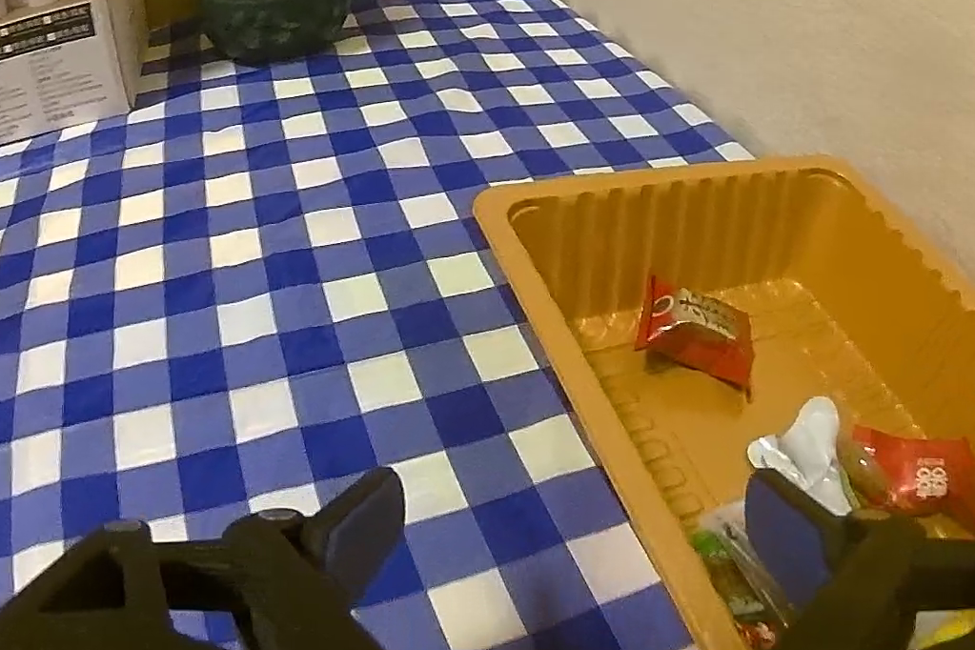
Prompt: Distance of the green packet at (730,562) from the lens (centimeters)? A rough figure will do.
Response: Approximately 24 centimeters.

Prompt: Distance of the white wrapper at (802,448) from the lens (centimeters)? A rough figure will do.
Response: Approximately 27 centimeters.

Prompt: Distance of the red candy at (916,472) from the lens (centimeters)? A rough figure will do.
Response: Approximately 27 centimeters.

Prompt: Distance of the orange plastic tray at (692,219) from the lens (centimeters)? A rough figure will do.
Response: Approximately 34 centimeters.

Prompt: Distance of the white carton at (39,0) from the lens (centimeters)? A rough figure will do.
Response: Approximately 33 centimeters.

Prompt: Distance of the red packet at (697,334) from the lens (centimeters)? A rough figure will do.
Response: Approximately 31 centimeters.

